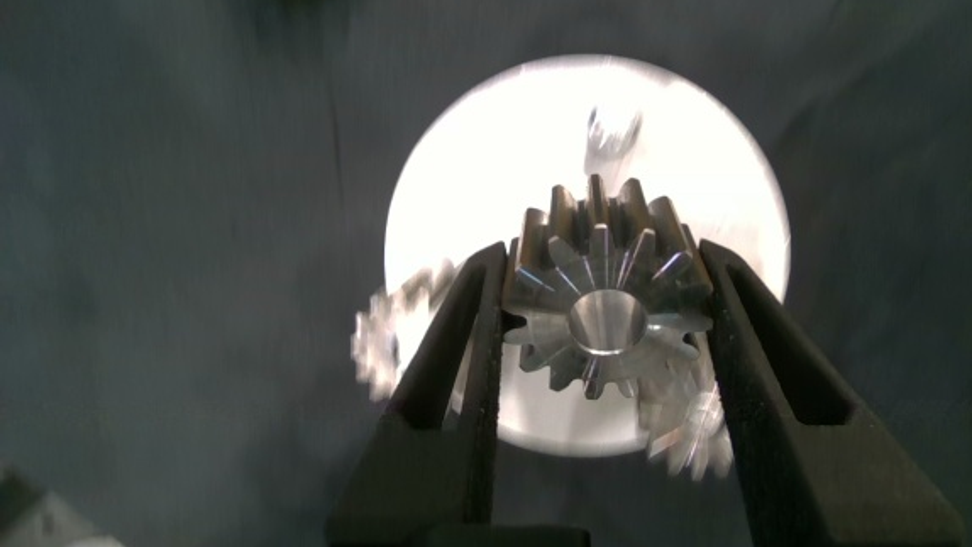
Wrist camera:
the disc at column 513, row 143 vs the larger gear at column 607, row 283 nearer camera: The larger gear
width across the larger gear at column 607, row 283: 39 millimetres
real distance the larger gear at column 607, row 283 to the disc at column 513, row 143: 91 millimetres
